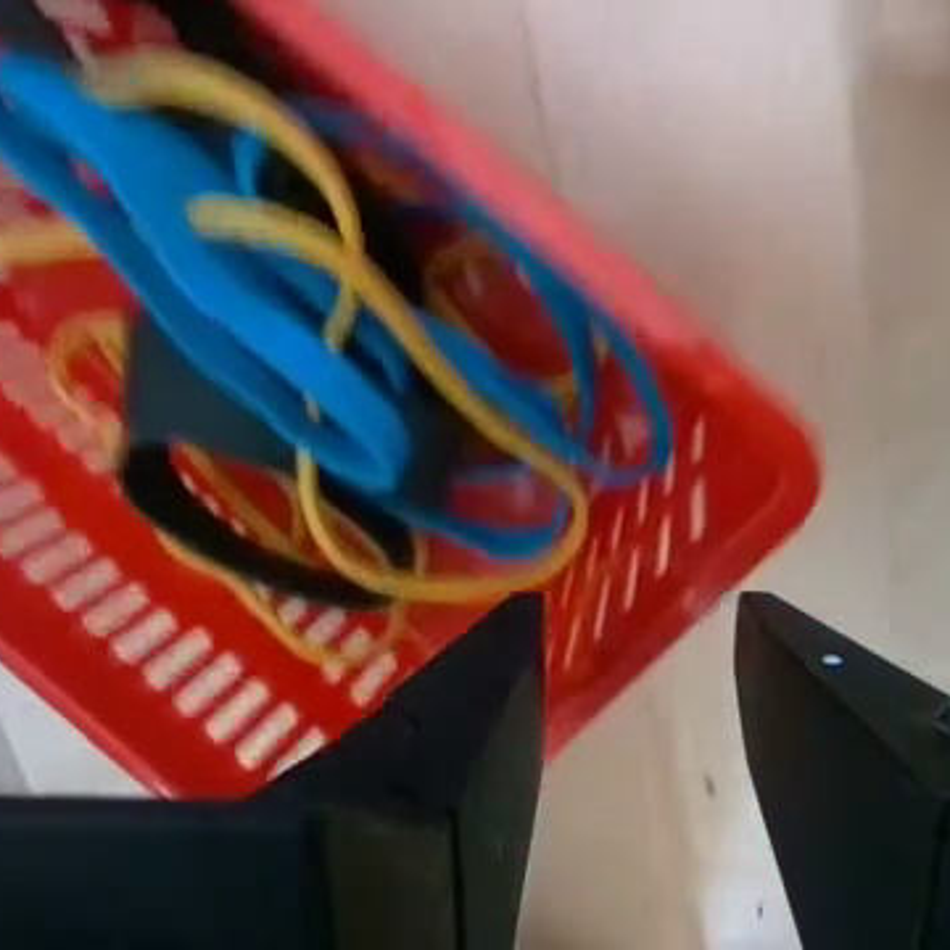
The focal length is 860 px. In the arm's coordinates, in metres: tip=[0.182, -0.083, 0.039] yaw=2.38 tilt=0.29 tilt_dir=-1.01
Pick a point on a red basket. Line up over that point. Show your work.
Red basket: at (711, 502)
Spot straight below the gripper: (638, 632)
Offset right in the image ≈ 0.007 m
Offset up in the image ≈ 0.015 m
Image right, in the arm's axes = (cos(yaw), sin(yaw)) = (cos(2.38), sin(2.38)) = (-0.724, 0.690)
Image up, in the arm's axes = (-sin(yaw), cos(yaw)) = (-0.690, -0.724)
Move = offset right × image right + offset up × image up = 0.007 × (-0.724, 0.690) + 0.015 × (-0.690, -0.724) = (-0.015, -0.006) m
Target = tip + move = (0.182, -0.083) + (-0.015, -0.006) = (0.167, -0.089) m
Length of the move = √((-0.015)² + (-0.006)²) = 0.016 m
Already lined up (within 0.02 m)? 0.016 < 0.02, so yes
